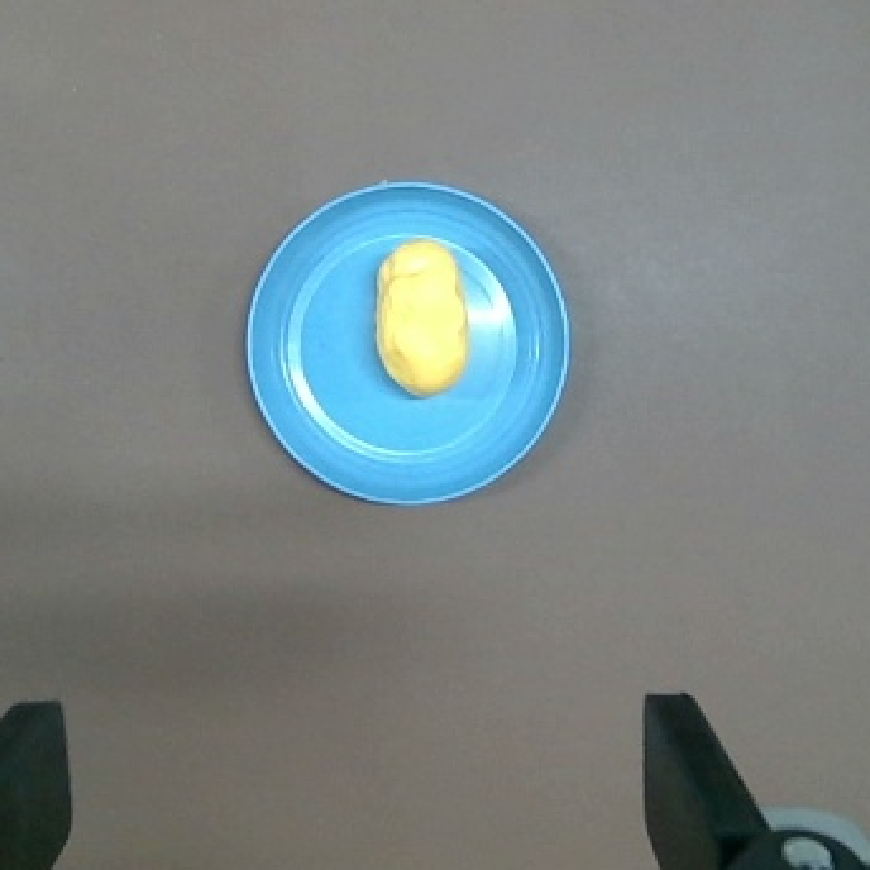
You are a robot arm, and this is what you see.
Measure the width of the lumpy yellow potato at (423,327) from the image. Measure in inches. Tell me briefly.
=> 2.0 inches wide.
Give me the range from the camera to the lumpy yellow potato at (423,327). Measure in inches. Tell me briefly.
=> Roughly 22.1 inches.
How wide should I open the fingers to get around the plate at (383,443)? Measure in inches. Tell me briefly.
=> roughly 7.7 inches
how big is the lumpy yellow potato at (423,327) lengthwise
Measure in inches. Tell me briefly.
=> Around 3.6 inches, longest side.
